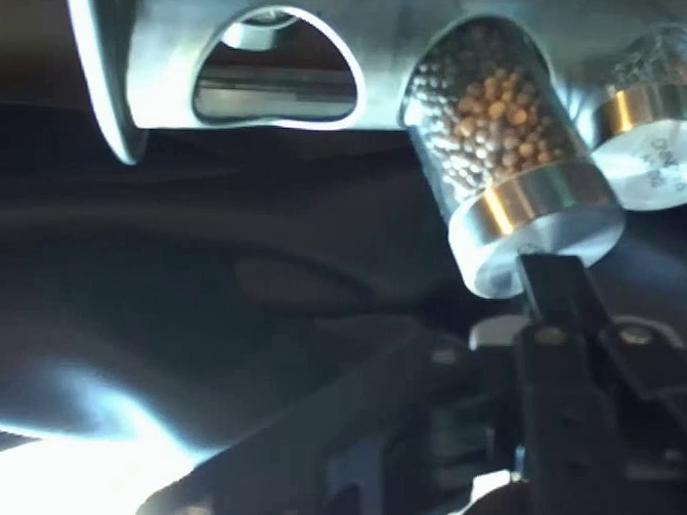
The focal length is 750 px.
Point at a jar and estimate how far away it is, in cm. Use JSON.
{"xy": [523, 194], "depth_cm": 16.8}
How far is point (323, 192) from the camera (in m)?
0.40
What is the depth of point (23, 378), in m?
0.32
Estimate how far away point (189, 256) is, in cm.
38.0
